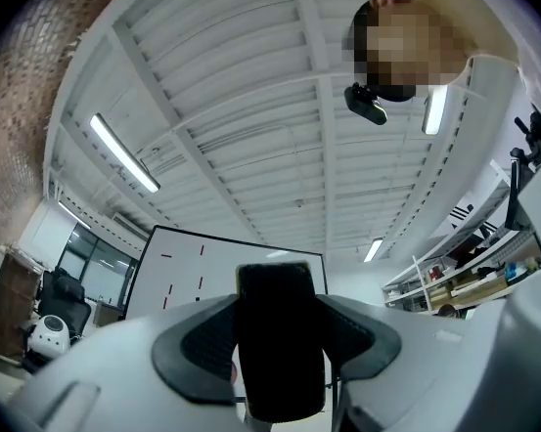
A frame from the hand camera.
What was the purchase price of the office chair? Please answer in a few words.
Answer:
The photo cannot show this.
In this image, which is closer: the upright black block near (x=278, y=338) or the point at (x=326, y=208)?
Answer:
The upright black block near (x=278, y=338)
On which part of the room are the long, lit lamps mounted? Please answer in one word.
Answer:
Ceiling
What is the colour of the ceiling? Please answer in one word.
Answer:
White
